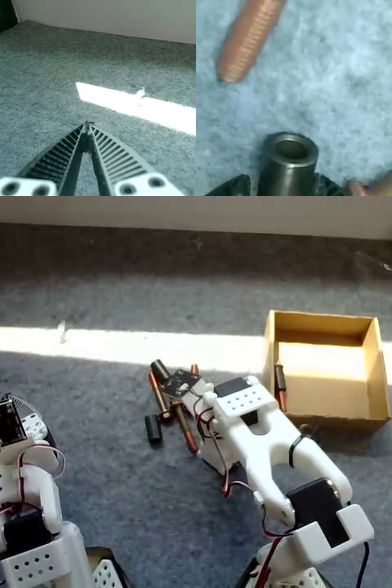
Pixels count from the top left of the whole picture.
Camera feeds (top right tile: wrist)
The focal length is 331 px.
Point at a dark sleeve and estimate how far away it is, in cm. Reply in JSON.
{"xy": [284, 183], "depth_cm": 9.9}
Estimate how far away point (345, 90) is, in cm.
10.1
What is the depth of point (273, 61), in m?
0.098
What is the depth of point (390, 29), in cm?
9.0
